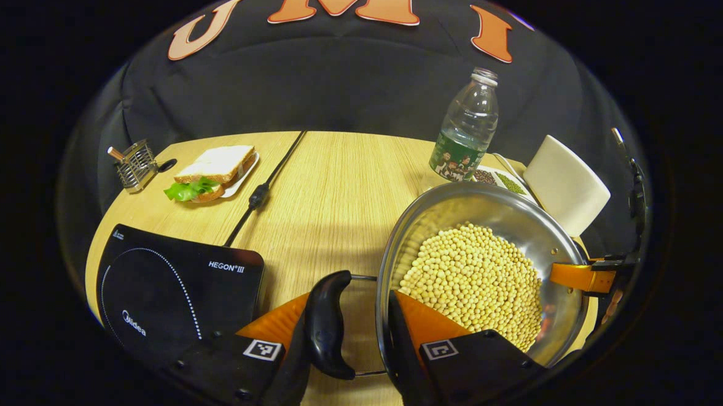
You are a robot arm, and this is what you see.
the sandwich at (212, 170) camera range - 217 mm
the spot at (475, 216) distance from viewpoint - 213 mm
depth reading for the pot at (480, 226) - 219 mm
